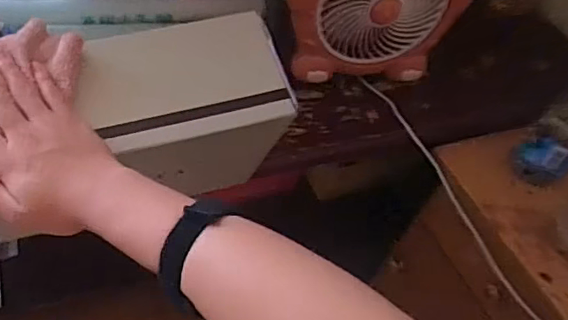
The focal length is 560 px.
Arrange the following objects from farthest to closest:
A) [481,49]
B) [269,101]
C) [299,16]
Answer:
[481,49]
[299,16]
[269,101]

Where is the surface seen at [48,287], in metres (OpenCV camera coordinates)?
(-0.441, 0.240, 0.986)

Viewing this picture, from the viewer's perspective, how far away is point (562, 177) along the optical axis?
32.18 inches

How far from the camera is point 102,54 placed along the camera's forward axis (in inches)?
19.36

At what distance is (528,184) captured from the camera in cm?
81.5

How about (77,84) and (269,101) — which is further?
(269,101)

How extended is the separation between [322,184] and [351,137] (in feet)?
1.430

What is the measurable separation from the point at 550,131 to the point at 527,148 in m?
0.036

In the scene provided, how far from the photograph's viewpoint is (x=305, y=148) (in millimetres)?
800

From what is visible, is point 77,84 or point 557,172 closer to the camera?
point 77,84

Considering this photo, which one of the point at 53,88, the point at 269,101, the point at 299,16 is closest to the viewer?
the point at 53,88

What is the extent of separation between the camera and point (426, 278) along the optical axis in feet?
3.205

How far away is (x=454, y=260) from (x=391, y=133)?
8.56 inches

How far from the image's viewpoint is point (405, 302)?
3.380ft

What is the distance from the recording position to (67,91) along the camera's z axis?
46.9 cm

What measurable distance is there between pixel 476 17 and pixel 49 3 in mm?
711

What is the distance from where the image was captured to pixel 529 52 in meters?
0.943

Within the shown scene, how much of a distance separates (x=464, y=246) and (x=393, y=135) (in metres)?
0.190

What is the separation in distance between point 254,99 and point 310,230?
2.566 feet

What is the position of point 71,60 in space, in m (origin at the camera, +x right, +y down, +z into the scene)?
(-0.193, -0.090, 0.477)

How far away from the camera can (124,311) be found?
1.019m

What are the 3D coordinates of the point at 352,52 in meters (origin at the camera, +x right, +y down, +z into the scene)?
(0.091, -0.152, 0.812)
